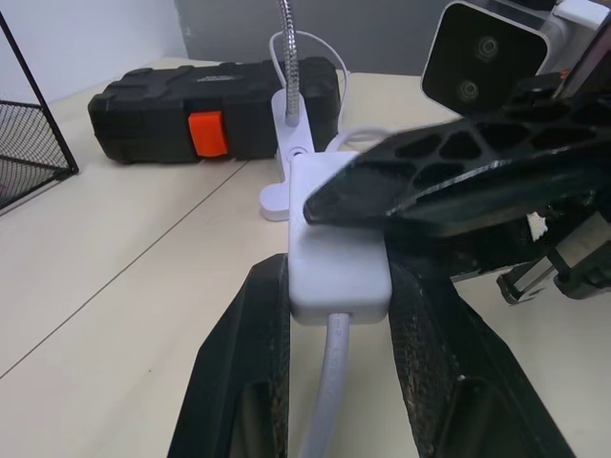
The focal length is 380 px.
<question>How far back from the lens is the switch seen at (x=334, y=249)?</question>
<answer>The switch seen at (x=334, y=249) lies at roughly 9 cm from the camera.</answer>
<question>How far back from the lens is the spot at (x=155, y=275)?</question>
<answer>The spot at (x=155, y=275) lies at roughly 25 cm from the camera.</answer>
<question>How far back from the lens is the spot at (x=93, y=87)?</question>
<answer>The spot at (x=93, y=87) lies at roughly 59 cm from the camera.</answer>
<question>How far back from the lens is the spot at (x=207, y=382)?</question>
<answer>The spot at (x=207, y=382) lies at roughly 6 cm from the camera.</answer>
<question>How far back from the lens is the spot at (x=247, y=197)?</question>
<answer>The spot at (x=247, y=197) lies at roughly 32 cm from the camera.</answer>
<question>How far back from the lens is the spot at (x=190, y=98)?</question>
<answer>The spot at (x=190, y=98) lies at roughly 34 cm from the camera.</answer>
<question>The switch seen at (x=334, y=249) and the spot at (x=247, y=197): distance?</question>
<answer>A straight line from the switch seen at (x=334, y=249) to the spot at (x=247, y=197) would be 24 cm long.</answer>
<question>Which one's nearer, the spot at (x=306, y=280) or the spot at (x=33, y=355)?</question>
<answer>Measured from the camera, the closer of the spot at (x=306, y=280) and the spot at (x=33, y=355) is the spot at (x=306, y=280).</answer>
